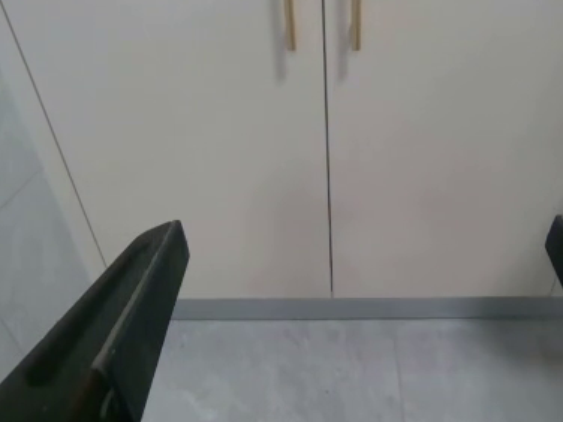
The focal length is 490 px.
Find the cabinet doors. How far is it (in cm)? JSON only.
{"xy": [321, 130], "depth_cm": 71.4}
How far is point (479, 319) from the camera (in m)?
1.035
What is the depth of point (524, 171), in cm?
76.3
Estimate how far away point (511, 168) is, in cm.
75.9
